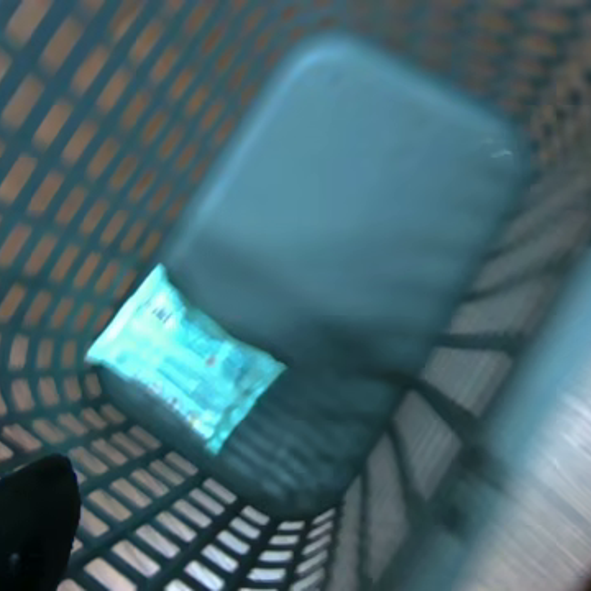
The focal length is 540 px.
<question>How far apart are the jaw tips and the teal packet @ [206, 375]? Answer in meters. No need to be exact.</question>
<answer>approx. 0.32 meters</answer>
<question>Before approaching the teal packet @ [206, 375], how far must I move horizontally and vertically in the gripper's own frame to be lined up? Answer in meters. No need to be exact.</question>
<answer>left by 0.11 meters and down by 0.16 meters</answer>
